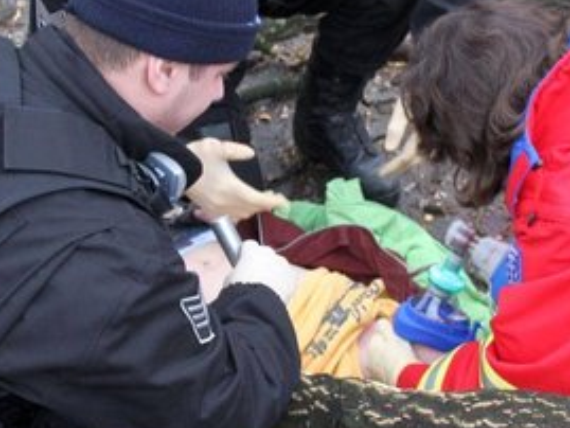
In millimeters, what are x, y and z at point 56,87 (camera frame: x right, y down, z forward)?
(-390, -216, 1925)

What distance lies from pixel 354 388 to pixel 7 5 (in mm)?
2989

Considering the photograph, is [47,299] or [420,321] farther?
[420,321]

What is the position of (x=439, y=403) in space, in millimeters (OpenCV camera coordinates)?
(277, 339, 2018)

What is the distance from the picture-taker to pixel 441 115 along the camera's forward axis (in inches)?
88.2

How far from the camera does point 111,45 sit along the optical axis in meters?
1.96

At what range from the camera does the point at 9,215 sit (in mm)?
1759

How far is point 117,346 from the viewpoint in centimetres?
175

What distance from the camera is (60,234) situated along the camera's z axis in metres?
1.74

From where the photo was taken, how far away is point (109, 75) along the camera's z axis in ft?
6.48

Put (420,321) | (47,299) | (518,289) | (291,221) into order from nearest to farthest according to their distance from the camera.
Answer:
(47,299), (518,289), (420,321), (291,221)

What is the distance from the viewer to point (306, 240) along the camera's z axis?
10.2ft

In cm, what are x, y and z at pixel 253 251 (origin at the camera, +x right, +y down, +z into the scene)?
(-7, 8, 257)

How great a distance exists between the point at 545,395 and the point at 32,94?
103 centimetres

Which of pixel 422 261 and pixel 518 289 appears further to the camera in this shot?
pixel 422 261

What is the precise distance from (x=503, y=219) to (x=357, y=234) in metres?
0.73

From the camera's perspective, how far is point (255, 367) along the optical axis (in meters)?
1.99

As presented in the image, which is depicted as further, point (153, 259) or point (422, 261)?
point (422, 261)

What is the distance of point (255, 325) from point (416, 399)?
327mm

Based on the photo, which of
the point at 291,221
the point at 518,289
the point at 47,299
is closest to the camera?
the point at 47,299

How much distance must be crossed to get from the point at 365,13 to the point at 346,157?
19.5 inches

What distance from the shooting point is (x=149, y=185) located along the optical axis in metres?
1.99

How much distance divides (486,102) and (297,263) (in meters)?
1.04
